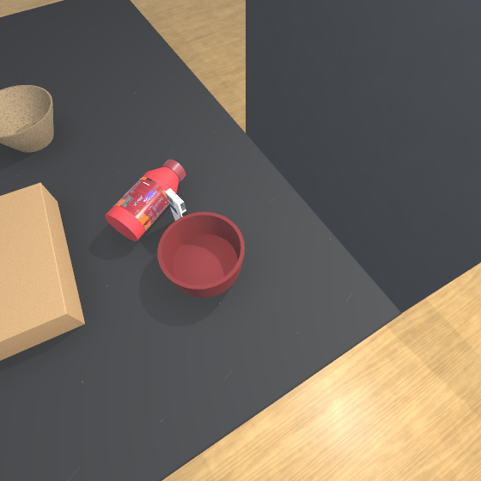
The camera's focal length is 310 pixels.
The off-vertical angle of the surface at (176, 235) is 6 degrees.
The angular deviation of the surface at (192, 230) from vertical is 7 degrees.
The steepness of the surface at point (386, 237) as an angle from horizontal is 90 degrees.
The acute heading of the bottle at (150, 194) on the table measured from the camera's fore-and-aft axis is 33 degrees.
